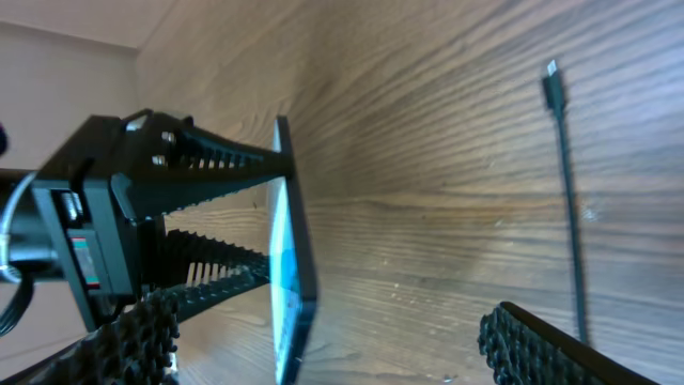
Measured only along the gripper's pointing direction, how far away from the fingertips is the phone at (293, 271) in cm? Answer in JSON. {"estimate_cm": 4.1}
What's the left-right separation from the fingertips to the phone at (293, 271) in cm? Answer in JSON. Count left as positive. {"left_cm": 1.8}
